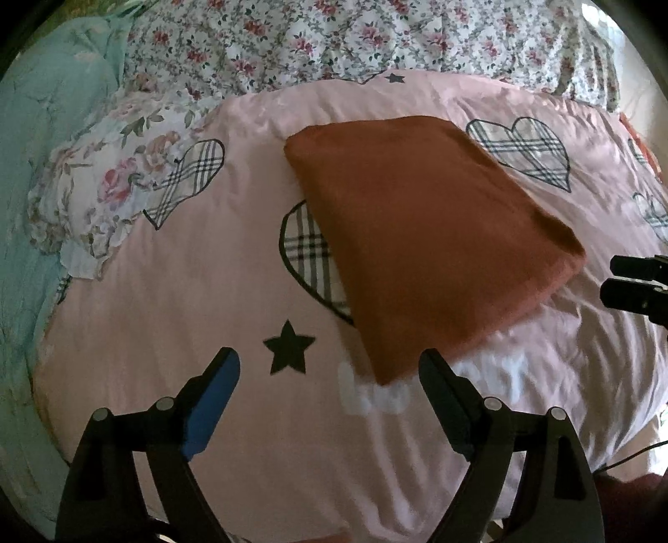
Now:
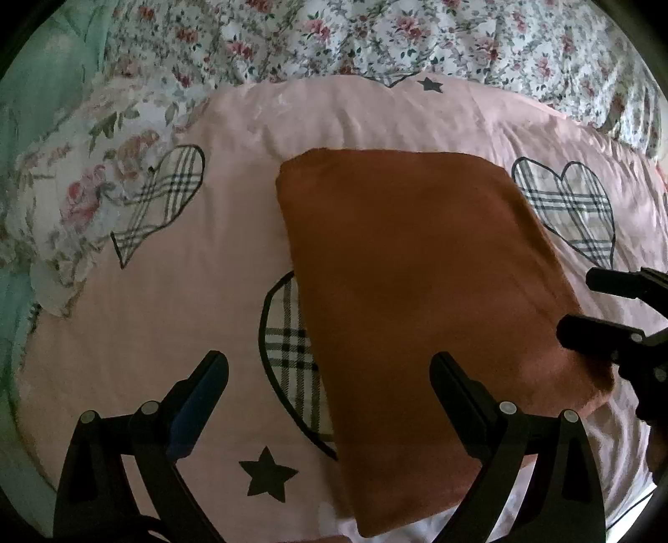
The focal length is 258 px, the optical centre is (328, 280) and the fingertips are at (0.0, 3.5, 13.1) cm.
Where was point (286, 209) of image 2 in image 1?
[294, 164]
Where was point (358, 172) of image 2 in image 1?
[344, 135]
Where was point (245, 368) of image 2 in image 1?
[268, 267]
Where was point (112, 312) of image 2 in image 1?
[148, 260]
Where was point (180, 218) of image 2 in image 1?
[208, 187]
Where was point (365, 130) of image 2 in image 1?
[345, 113]
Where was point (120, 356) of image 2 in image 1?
[156, 290]
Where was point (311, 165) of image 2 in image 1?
[309, 135]
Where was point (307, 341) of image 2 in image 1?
[317, 240]
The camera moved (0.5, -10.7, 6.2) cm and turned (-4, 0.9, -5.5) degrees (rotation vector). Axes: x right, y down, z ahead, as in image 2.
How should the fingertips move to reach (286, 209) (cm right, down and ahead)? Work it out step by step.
In image 1: (294, 164)
Lens distortion: too large to triangulate
Estimated depth: about 21.1 cm
Right of the camera: about -3.6 cm
Down from the camera: about -6.0 cm
From the fingertips = (right, down, depth) - fingertips = (-3.6, -6.0, 21.1) - (0.0, 3.5, 13.1) = (-3.6, -9.5, 8.0) cm
Between the fingers? no
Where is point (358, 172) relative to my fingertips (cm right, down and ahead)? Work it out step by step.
In image 1: (344, 135)
Lens distortion: too large to triangulate
Estimated depth: about 21.3 cm
Right of the camera: about 2.6 cm
Down from the camera: about -9.5 cm
From the fingertips = (right, down, depth) - fingertips = (2.6, -9.5, 21.3) - (0.0, 3.5, 13.1) = (2.6, -13.0, 8.2) cm
Between the fingers? no
